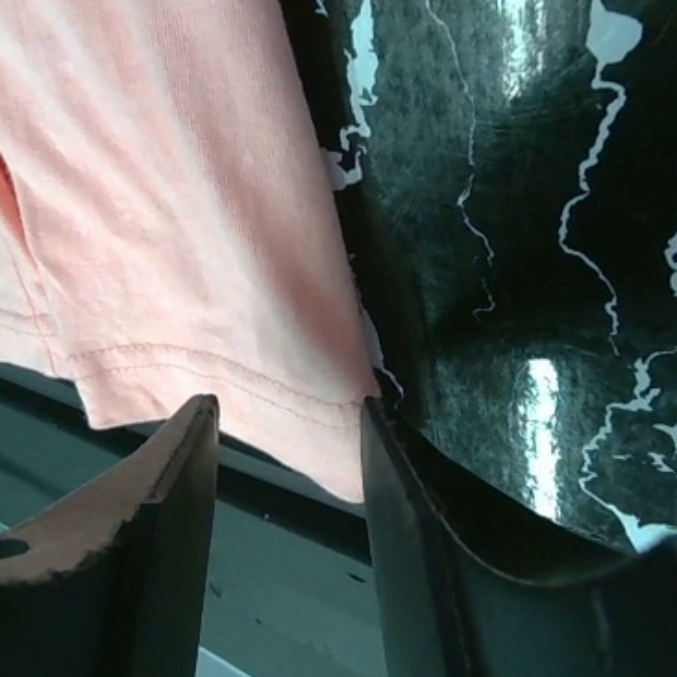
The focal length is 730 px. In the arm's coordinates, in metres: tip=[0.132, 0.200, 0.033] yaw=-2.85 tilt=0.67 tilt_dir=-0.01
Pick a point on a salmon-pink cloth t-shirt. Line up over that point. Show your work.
Salmon-pink cloth t-shirt: pixel (36, 69)
Going straight down, the gripper lands at: (324, 377)
Gap right in the picture ~ -0.080 m
Gap up in the picture ~ 0.051 m
Picture right, in the arm's axes = (cos(yaw), sin(yaw)) = (cos(-2.85), sin(-2.85)) = (-0.958, -0.287)
Picture up, in the arm's axes = (-sin(yaw), cos(yaw)) = (0.287, -0.958)
Move = gap right * picture right + gap up * picture up = -0.080 * (-0.958, -0.287) + 0.051 * (0.287, -0.958) = (0.091, -0.026) m
New position = tip + move = (0.132, 0.200) + (0.091, -0.026) = (0.223, 0.174) m
Length of the move = sqrt(0.091**2 + (-0.026)**2) = 0.095 m
Lined up to begin with (within 0.02 m)? 0.095 >= 0.02, so no
